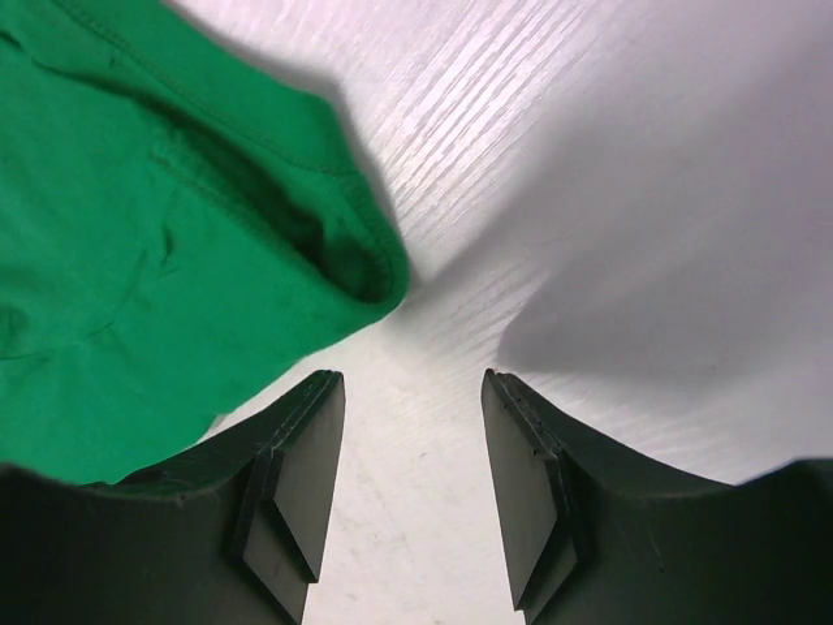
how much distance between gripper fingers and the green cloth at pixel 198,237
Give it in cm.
It measures 7.8cm.

